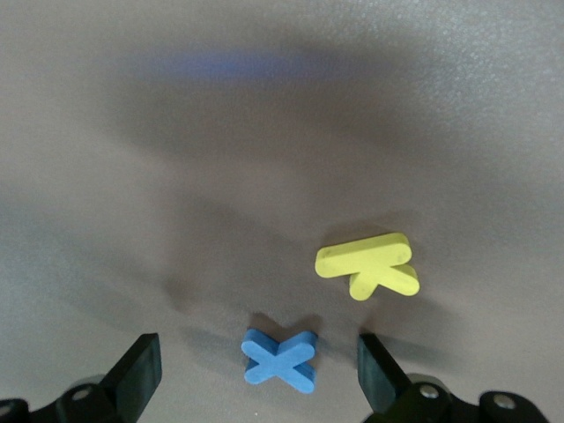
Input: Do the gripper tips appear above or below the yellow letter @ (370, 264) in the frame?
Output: below
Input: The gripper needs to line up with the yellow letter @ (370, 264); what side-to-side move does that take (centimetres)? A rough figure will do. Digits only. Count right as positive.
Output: +4
